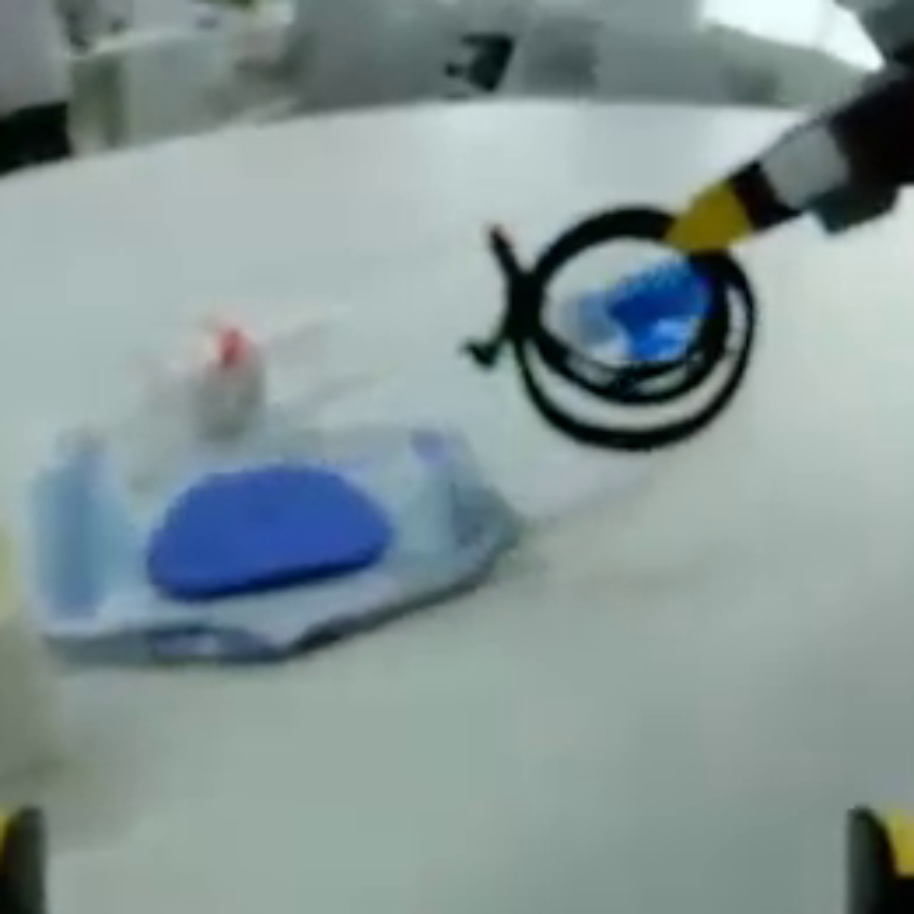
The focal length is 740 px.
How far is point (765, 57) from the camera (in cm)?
220.3
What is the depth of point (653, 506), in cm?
37.0
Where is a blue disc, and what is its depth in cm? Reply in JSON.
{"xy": [285, 527], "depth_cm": 32.8}
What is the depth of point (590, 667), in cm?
29.3
